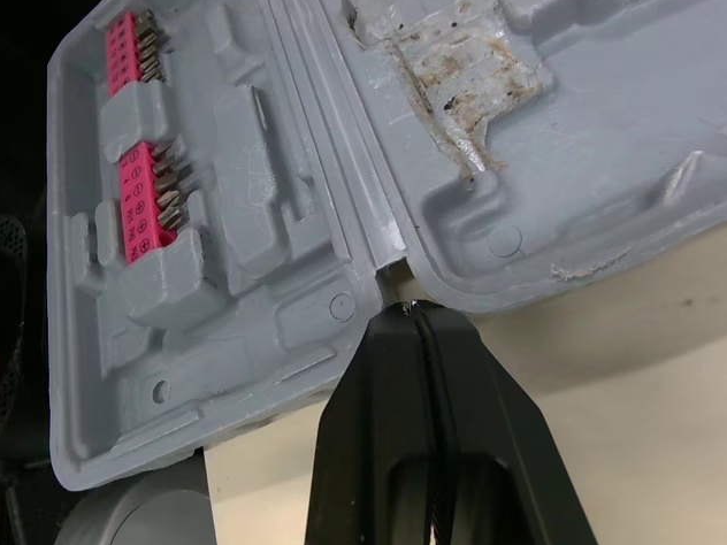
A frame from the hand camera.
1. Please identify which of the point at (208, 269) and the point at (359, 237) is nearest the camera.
point at (359, 237)
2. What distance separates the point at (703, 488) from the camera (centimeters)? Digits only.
9
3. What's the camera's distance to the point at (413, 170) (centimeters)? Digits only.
11
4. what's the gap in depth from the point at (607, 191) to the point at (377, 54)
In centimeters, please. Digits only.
3
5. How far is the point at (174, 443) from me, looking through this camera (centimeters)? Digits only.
12
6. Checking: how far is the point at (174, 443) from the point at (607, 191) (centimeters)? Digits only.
13
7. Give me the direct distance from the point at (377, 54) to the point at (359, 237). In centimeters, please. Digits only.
6
